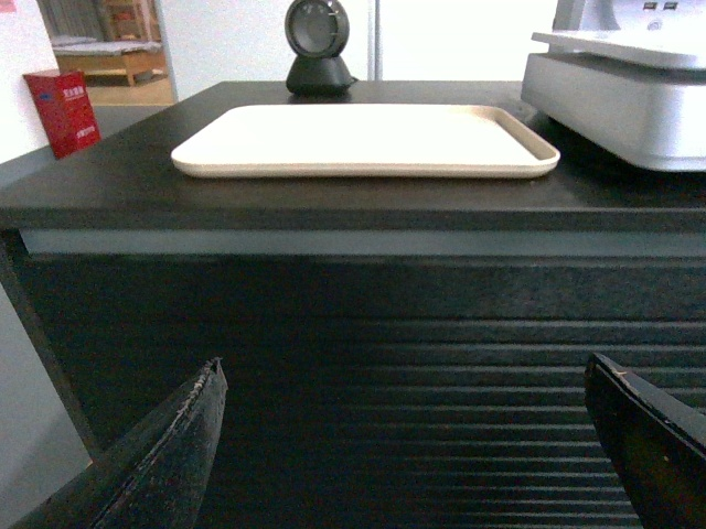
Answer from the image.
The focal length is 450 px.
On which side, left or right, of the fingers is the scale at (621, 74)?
right

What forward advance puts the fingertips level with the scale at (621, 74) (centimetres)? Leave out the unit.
27.6

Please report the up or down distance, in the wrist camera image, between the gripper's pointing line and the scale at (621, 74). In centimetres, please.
up: 3.2

